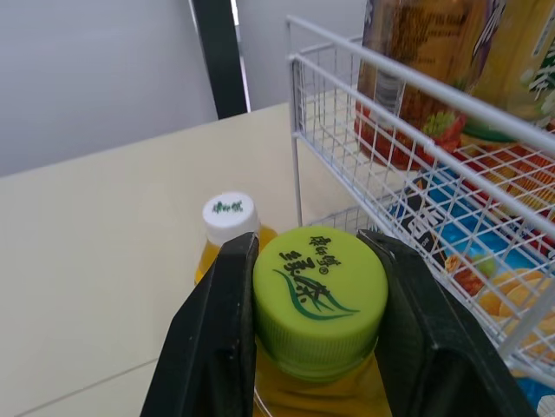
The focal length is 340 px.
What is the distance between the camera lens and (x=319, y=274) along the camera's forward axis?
0.078m

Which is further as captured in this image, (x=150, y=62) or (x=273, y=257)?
(x=150, y=62)

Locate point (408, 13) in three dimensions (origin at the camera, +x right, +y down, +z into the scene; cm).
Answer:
(5.8, -8.7, 15.0)

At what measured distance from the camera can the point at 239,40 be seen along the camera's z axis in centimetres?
64.8

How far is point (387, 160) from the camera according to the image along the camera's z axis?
19.2 centimetres

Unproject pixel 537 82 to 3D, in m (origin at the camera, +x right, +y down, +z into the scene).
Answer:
(0.146, -0.072, 0.190)

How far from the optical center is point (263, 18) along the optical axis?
26.49 inches

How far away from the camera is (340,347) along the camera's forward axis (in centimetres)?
6.8

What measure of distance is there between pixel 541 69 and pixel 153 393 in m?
0.236

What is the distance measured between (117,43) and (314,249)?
26.36 inches

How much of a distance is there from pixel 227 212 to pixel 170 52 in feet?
1.894

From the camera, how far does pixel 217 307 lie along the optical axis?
0.209ft

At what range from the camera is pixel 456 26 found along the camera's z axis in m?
0.155

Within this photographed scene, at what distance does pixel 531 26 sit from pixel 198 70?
61.7cm

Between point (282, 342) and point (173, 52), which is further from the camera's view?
point (173, 52)

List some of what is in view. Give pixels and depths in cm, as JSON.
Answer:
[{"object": "small bottle", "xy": [230, 211], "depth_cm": 18.4}]

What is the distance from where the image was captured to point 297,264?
0.080 meters

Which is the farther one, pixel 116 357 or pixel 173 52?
pixel 173 52
